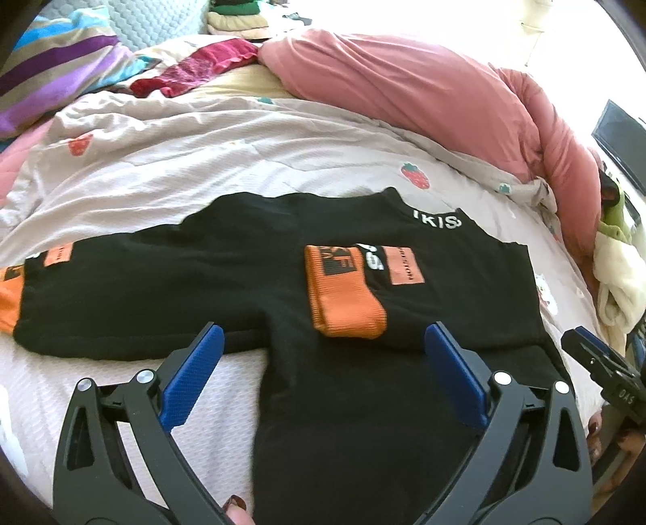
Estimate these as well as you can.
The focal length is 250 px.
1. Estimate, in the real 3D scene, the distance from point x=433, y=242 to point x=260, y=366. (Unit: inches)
9.7in
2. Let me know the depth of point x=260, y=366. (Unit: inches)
6.2in
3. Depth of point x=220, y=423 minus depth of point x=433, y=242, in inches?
-6.6in
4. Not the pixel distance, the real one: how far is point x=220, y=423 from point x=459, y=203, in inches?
18.0in
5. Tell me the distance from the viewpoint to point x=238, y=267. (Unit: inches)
7.5in
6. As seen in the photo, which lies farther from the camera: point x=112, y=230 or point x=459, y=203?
point x=459, y=203
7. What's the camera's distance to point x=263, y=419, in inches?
5.2in
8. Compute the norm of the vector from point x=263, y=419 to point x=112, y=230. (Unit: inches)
9.3in
